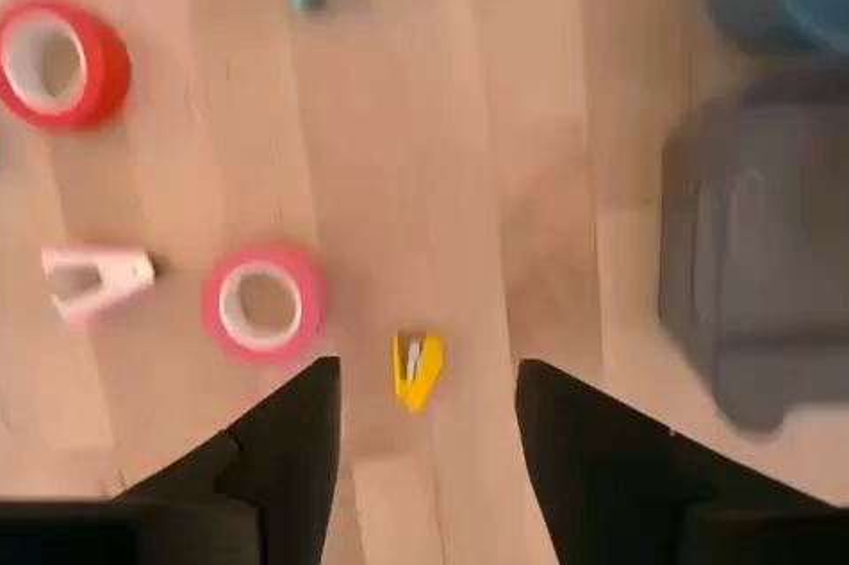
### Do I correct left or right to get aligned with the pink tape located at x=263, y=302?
Left.

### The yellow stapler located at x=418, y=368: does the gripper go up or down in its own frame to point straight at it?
Down.

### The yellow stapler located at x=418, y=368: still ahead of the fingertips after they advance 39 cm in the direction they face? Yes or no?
No.

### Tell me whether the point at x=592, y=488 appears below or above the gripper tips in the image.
Below.

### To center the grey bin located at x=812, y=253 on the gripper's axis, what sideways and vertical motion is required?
Right: 19.9 cm; down: 2.9 cm.

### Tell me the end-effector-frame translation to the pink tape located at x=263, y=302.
Left: 7.7 cm; down: 6.5 cm; forward: 19.8 cm.

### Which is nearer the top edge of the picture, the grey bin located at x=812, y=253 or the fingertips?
The grey bin located at x=812, y=253.

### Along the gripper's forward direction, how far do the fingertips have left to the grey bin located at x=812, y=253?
17.2 cm.

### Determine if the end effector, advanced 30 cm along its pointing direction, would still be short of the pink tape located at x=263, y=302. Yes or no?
No.

